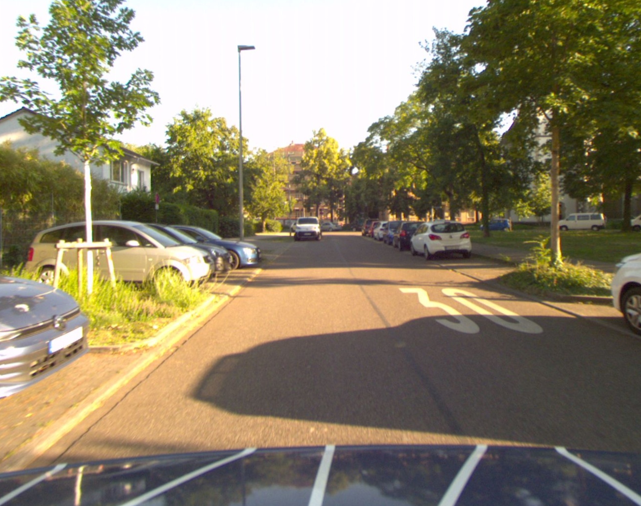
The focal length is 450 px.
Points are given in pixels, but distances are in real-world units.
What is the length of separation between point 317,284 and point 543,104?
6635 mm

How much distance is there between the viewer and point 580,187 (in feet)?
103

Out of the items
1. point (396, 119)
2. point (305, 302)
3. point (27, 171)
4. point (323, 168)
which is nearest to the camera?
point (305, 302)

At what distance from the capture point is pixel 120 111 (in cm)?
687

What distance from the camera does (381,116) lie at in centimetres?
4046

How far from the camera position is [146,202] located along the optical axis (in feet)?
75.7

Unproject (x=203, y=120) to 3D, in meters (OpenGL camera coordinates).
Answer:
(-11.50, 13.09, -43.77)

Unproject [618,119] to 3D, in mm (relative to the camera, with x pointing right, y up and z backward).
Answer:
(5814, 2592, -8418)

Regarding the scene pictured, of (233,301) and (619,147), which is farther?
(619,147)

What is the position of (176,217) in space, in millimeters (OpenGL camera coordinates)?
(-8385, 2126, -26279)

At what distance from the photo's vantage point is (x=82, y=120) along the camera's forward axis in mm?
7501

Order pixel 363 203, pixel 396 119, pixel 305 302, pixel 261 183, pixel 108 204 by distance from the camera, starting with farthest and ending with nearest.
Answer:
pixel 363 203
pixel 261 183
pixel 396 119
pixel 108 204
pixel 305 302

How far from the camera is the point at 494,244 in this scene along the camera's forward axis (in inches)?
882

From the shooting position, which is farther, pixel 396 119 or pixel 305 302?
pixel 396 119

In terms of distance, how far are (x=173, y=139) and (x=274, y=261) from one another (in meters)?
28.7

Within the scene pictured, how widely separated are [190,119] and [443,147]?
26924mm

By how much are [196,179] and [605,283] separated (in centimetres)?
3855

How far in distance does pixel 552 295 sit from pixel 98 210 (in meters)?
16.5

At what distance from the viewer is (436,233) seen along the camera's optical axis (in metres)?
16.8

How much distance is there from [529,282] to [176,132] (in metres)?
38.1

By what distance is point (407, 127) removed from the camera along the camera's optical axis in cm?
3915

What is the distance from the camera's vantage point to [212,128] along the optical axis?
45743 mm

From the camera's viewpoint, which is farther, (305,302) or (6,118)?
(6,118)
